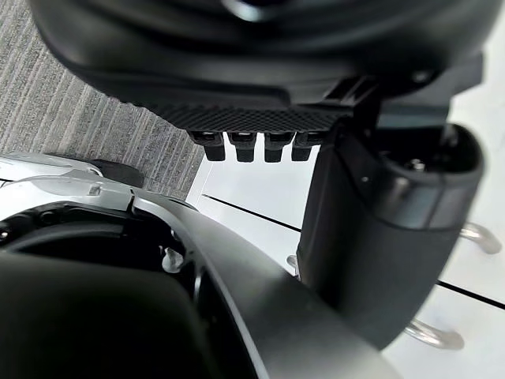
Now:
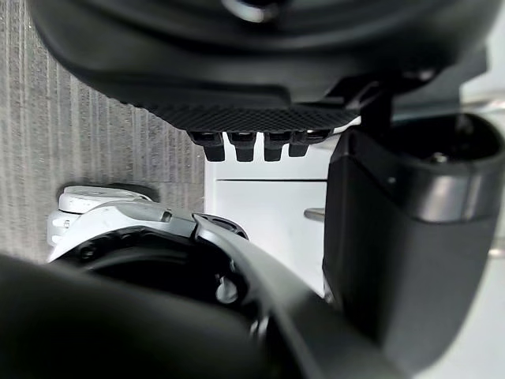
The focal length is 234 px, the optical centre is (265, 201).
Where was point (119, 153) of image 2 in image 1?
[117, 136]
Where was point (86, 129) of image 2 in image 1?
[94, 103]
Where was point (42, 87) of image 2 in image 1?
hidden
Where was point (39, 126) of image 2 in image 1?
[48, 82]
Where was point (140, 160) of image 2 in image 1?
[134, 150]
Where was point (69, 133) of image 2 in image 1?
[76, 100]
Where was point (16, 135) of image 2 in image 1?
[21, 82]
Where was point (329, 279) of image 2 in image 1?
on the gripper
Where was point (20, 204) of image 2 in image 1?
out of view
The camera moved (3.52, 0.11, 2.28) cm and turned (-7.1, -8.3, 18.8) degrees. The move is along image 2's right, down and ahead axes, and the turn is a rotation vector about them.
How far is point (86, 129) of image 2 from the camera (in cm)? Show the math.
Same point in image 1: (94, 103)
Lens distortion: small
Without the rotation = (94, 103) rotated by (7.1, 8.3, -18.8) degrees = (110, 132)
Parallax in x = 110 - 86 = 24 px
Pixels from centre = 110 - 265 = -155 px
Depth = (focal length · move right - pixels from centre · move ahead) / parallax = (234 · 3.52 - (-155) · 2.28) / 24 = (823.68 - (-353.4)) / 24 = 1177.08 / 24 = 49.0 cm
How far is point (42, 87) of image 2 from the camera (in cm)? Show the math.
Same point in image 1: hidden, so can't triangulate
Estimated depth ≈ 45.4 cm
